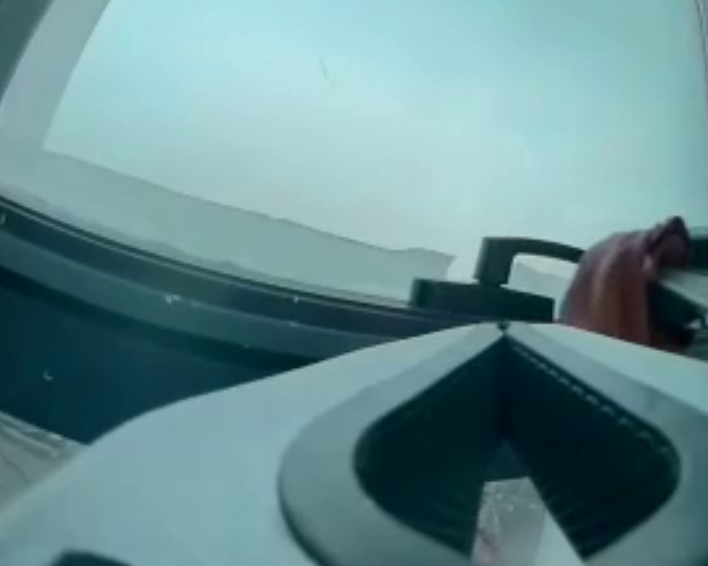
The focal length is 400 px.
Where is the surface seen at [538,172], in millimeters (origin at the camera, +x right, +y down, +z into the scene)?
(167, -96, 331)

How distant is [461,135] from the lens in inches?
12.32

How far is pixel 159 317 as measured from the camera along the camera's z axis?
206 millimetres

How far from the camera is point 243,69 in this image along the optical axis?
0.28m

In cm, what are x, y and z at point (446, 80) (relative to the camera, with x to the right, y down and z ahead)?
(7.2, -17.1, 30.5)

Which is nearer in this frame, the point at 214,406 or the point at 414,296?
the point at 214,406

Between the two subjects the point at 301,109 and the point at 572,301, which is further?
the point at 301,109

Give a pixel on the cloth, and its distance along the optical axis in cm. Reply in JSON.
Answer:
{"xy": [619, 275], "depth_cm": 22.2}

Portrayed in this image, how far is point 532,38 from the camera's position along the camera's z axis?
31.8cm

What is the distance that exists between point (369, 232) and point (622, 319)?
0.19 metres

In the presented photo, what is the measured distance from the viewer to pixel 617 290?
0.22 metres

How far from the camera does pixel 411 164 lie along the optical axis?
30.7 cm

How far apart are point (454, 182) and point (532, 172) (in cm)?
8.4

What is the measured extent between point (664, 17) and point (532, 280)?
1.478ft

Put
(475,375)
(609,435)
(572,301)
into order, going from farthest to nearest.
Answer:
(572,301) > (475,375) > (609,435)

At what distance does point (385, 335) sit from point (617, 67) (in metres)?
0.40

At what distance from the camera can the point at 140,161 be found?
272mm

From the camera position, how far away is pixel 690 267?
8.59 inches
